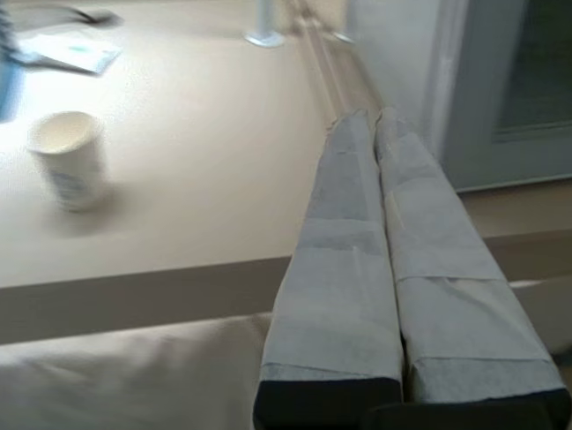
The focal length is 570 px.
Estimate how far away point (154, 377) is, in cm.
85.7
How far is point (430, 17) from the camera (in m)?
0.58
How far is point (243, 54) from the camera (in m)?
0.93
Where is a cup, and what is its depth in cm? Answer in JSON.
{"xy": [65, 132], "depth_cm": 59.5}
